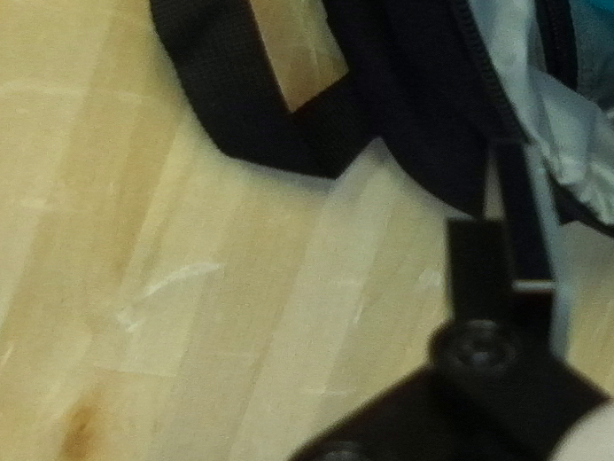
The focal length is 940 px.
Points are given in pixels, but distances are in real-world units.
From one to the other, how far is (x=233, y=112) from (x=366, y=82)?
0.042 meters

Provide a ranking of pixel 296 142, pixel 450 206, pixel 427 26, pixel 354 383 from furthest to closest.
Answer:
pixel 354 383, pixel 450 206, pixel 296 142, pixel 427 26

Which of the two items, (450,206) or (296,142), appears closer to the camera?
(296,142)

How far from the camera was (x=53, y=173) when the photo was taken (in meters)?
0.268

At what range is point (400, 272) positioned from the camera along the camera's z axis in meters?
0.332

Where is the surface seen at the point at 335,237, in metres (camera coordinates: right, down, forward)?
(0.010, 0.002, 0.315)

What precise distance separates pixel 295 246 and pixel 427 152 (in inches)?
2.18

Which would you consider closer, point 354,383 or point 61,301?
point 61,301

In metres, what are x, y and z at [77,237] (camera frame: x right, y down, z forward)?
(-0.064, 0.001, 0.277)

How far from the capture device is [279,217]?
0.304m

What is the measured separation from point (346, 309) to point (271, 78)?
9.9cm

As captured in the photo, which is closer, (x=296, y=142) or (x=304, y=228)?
(x=296, y=142)

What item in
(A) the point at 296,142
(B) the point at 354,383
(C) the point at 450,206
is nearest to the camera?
(A) the point at 296,142

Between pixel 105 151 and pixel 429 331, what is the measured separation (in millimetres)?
140

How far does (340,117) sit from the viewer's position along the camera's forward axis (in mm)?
291

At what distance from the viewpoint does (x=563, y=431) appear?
9.0cm

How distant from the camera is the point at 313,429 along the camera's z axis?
33.7cm

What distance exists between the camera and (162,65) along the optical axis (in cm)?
27.2

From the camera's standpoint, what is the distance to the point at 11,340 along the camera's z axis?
10.98 inches

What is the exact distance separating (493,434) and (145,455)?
230 millimetres

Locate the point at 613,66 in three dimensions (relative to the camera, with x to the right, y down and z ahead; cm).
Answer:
(10.6, -5.6, 30.8)

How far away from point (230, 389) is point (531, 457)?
0.762 feet

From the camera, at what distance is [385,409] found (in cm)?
10.5
